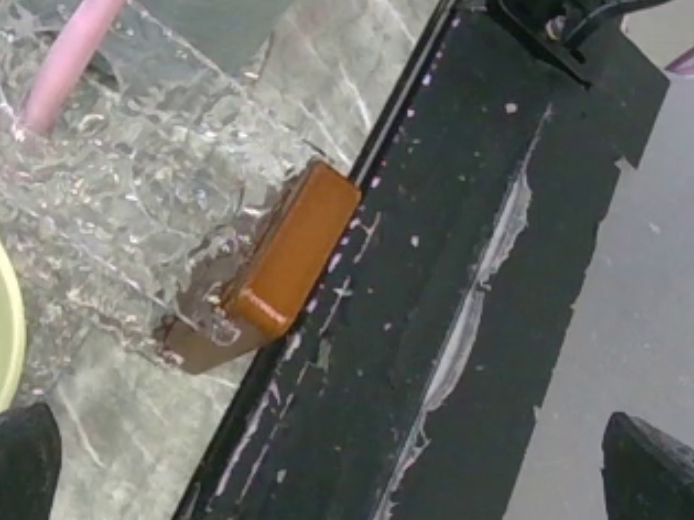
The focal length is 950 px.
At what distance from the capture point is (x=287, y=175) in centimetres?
30.9

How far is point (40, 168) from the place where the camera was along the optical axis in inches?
10.62

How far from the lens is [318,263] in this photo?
29.3cm

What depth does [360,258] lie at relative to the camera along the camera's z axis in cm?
39.4

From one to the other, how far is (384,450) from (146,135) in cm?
15.9

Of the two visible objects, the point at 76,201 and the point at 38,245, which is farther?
the point at 38,245

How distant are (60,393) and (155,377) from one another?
0.033m

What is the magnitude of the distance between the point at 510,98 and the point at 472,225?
72 mm

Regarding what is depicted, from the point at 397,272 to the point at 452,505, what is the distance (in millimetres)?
99

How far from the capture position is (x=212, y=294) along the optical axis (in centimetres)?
28.7

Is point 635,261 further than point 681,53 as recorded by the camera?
No

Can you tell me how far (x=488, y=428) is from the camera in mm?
398

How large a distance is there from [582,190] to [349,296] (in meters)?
0.145

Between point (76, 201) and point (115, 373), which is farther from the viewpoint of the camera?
point (115, 373)

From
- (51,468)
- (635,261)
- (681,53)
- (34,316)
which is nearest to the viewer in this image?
(51,468)

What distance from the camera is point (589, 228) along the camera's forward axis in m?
0.458

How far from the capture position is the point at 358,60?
42.1cm

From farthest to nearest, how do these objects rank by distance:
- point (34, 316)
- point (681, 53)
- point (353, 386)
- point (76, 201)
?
point (681, 53) > point (353, 386) > point (34, 316) > point (76, 201)

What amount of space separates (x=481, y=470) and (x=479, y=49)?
0.198 metres

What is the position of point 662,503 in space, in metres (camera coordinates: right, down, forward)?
(0.040, 0.031, 0.118)

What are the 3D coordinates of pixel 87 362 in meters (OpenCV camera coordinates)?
(-0.089, 0.036, 0.328)

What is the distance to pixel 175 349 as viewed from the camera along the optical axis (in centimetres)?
33.4

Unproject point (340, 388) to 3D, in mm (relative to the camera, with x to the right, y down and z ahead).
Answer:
(-2, 51, 372)
